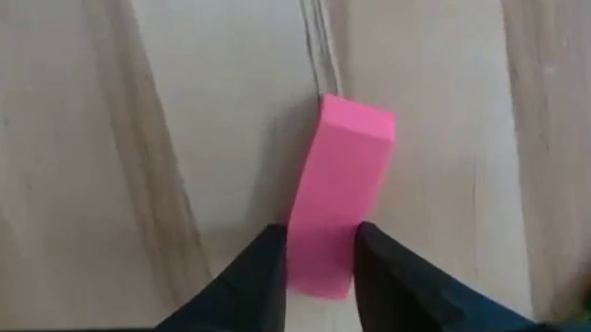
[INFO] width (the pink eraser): 1.8 centimetres.
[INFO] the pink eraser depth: 9.8 centimetres.
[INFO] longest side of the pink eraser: 5.0 centimetres.
